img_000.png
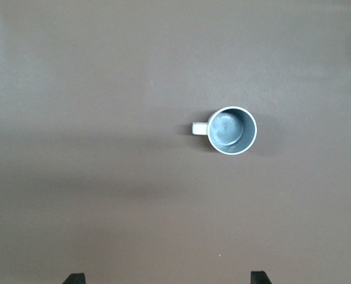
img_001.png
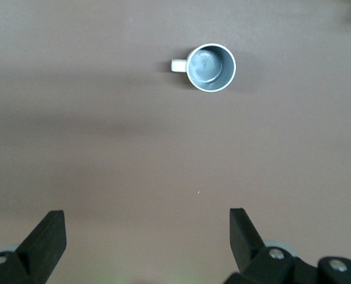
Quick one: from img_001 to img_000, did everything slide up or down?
Down

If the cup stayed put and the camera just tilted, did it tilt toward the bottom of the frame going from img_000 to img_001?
Yes

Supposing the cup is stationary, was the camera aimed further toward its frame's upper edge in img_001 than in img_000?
No

